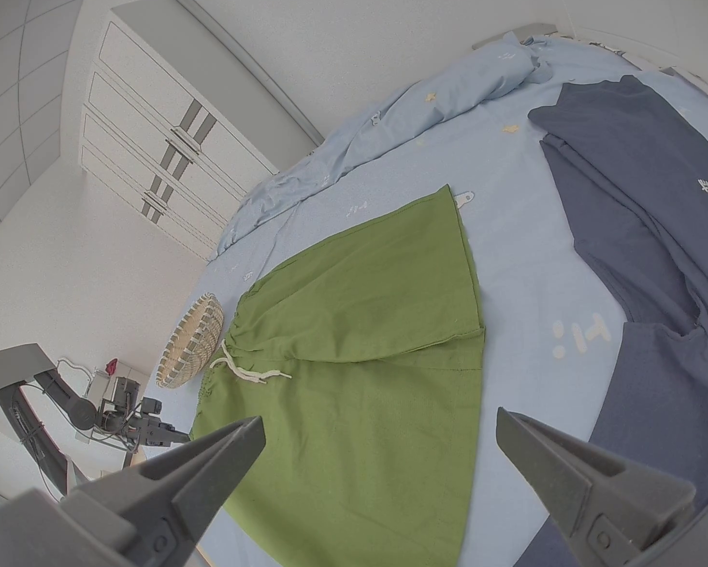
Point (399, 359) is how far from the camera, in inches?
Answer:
9.4 inches.
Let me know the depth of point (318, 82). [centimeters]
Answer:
134.1 centimeters.
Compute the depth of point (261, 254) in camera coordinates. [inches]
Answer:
29.5 inches.
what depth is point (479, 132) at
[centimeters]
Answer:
40.7 centimeters.
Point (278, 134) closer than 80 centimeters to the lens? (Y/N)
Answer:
N.
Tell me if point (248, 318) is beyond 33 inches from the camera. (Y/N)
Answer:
N.
